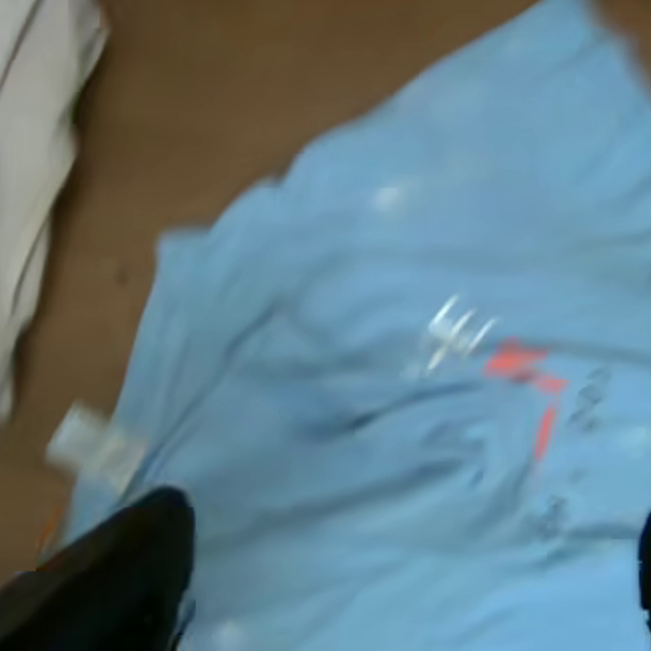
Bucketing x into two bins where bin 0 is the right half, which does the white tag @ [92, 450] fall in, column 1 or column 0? column 1
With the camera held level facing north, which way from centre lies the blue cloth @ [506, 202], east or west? east
